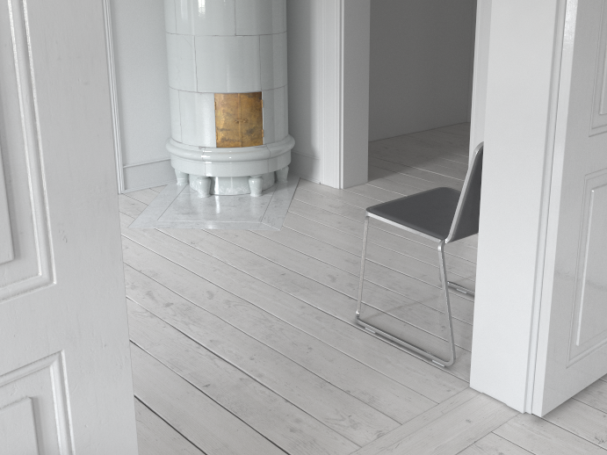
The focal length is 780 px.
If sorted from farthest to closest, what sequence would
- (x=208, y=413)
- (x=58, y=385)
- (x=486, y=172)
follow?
1. (x=208, y=413)
2. (x=486, y=172)
3. (x=58, y=385)

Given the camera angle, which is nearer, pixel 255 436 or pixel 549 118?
pixel 549 118

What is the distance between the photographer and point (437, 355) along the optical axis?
110 inches

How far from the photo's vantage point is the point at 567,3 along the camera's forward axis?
198 centimetres

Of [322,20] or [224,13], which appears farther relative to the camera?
[322,20]

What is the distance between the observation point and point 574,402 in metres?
2.48

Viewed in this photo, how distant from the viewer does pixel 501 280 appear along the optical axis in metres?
2.38

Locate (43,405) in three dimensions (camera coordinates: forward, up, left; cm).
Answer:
(127, -28, 40)

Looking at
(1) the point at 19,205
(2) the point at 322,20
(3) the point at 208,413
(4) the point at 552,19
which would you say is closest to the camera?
(1) the point at 19,205

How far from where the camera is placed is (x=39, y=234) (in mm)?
1187

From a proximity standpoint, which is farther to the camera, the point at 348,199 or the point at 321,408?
the point at 348,199

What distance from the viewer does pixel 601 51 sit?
2.10 metres

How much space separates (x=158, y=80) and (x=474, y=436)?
124 inches

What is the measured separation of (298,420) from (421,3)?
14.3 feet

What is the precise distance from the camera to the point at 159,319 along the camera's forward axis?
3125 mm

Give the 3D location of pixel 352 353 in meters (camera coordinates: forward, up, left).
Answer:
(2.82, -0.45, -0.18)

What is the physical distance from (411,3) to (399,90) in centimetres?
68

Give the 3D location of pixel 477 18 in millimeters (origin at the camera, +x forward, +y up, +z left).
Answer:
(3703, 1016, -846)

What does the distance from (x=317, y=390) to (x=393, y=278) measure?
99cm

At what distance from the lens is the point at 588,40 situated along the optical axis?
2034 millimetres

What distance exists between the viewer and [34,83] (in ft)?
3.68

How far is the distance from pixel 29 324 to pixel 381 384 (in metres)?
1.61

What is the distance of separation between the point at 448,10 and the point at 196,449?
4816 mm
